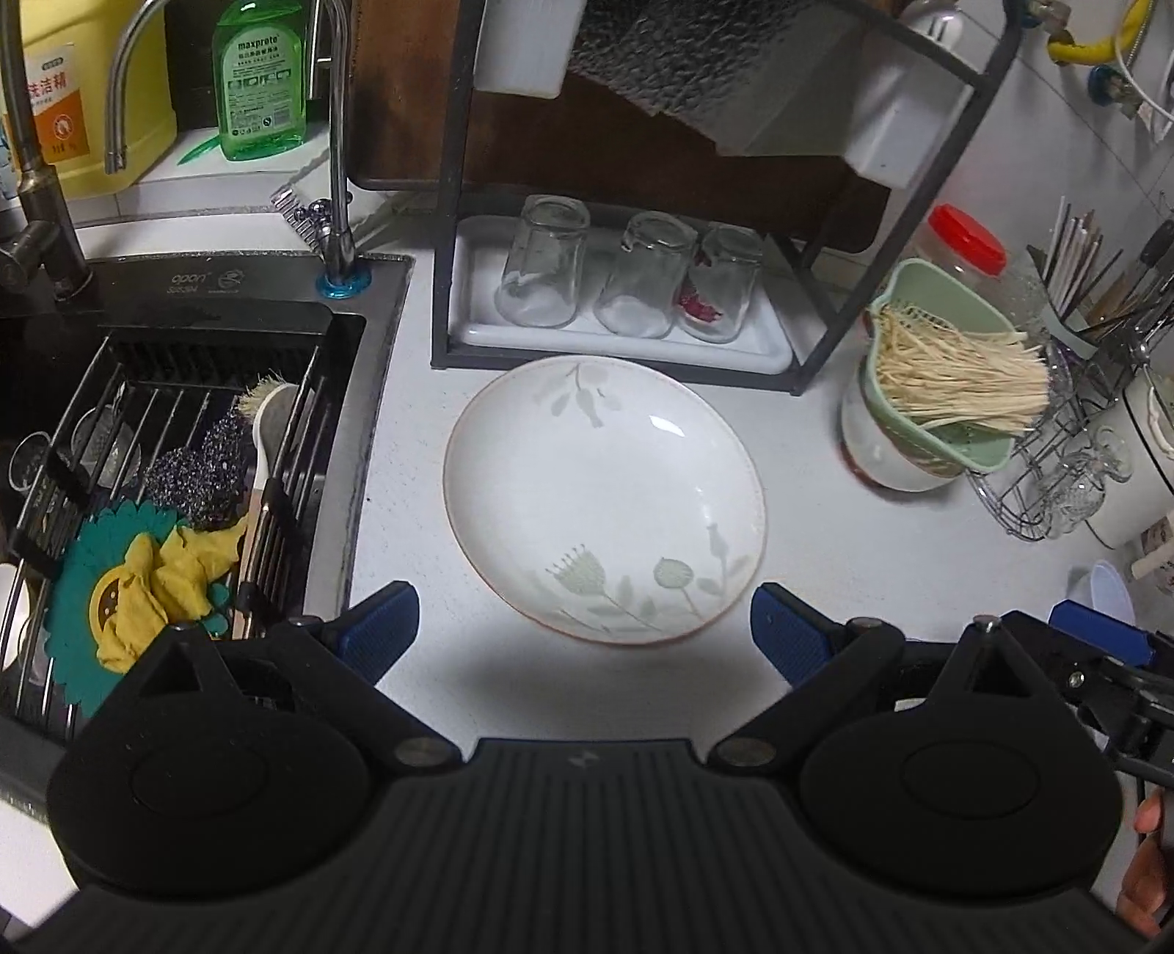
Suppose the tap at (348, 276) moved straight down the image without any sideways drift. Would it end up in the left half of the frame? yes
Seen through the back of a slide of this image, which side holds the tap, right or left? right
